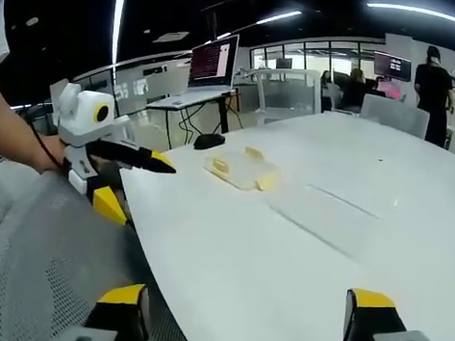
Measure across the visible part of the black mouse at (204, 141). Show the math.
Real size ~ 8.9 cm
Edges: (194, 141), (223, 141)
Size in the image = 223 - 194 = 29 px
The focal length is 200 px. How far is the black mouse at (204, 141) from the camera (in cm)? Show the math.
Distance from the camera = focal length * real size / size in the image = 200 * 8.9 / 29 = 61.4 cm
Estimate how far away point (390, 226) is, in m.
0.258
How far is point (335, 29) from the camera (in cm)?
327.6
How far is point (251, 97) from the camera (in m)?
4.060
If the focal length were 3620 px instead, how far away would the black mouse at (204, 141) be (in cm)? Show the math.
Distance from the camera = focal length * real size / size in the image = 3620 * 8.9 / 29 = 1111.0 cm
